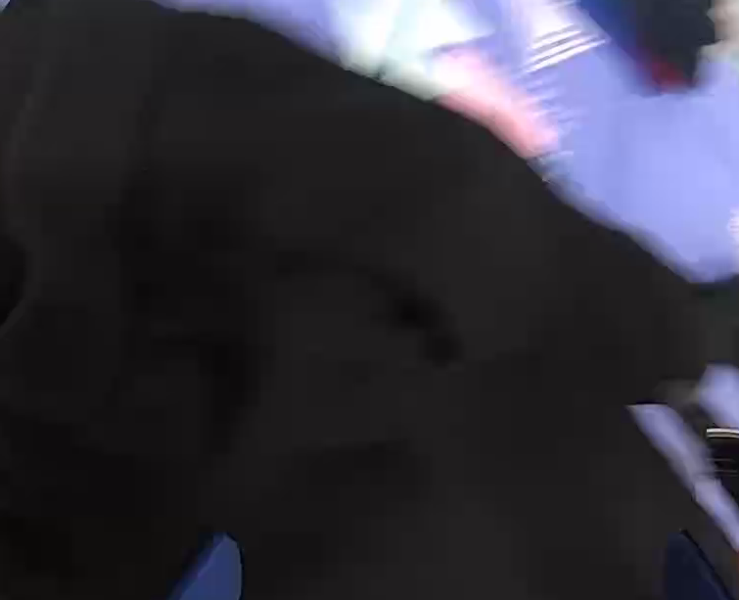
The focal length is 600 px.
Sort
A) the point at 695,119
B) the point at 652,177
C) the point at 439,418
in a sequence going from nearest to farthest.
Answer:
the point at 439,418
the point at 652,177
the point at 695,119

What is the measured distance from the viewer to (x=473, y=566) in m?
0.211

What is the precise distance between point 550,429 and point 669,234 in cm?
27.5

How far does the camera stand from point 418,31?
294mm

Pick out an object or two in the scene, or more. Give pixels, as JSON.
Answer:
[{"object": "crumpled black cotton pants", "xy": [271, 376]}]

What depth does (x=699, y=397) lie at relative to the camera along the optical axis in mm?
282

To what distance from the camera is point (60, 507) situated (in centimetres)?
12.9

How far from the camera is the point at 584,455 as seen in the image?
283 mm

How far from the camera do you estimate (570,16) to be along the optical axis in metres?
0.397

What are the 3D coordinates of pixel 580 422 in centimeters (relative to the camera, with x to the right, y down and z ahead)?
(10.6, 6.1, 28.5)

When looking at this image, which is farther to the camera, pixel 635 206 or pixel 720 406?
pixel 720 406

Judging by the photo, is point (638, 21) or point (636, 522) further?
point (638, 21)

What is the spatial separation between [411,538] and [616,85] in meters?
0.388

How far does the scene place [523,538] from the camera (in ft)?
0.772

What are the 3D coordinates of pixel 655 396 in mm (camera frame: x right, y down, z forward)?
(152, 50, 293)

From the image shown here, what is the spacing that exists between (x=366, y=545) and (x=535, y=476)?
10.2 cm

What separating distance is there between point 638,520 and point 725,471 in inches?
2.39

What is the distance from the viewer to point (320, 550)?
17.2 centimetres
